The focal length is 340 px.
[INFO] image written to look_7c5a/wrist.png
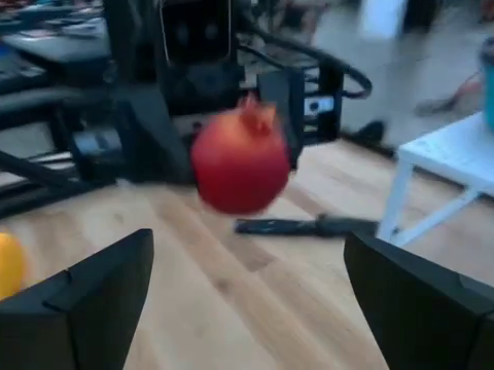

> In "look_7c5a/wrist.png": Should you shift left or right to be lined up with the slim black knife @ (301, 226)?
right
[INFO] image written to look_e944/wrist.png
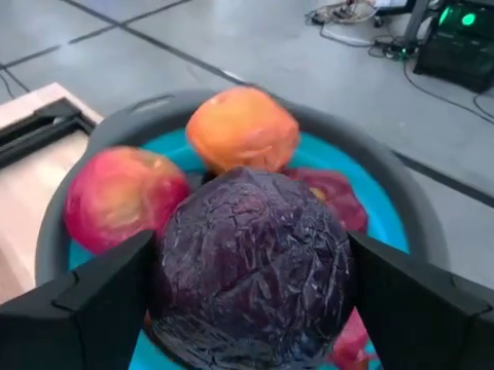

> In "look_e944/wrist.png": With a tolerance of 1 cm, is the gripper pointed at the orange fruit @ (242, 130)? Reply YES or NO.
NO.
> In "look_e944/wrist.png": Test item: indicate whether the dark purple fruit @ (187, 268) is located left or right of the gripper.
left
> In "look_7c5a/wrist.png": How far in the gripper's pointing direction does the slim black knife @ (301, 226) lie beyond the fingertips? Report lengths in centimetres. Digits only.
28.2
